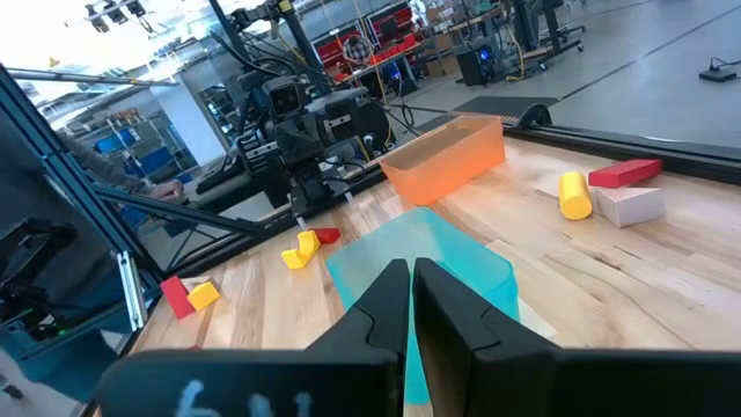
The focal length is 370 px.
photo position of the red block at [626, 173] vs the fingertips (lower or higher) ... higher
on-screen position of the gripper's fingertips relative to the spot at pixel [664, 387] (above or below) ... above
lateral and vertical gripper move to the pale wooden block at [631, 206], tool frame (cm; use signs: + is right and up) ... [+22.9, -6.4]
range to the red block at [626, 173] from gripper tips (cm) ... 36.5
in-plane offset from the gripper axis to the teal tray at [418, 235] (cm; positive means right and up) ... [+3.7, -12.5]
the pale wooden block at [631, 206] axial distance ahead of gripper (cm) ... 23.4
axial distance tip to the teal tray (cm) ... 30.2
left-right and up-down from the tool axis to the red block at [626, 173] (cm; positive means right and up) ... [+24.2, -4.1]
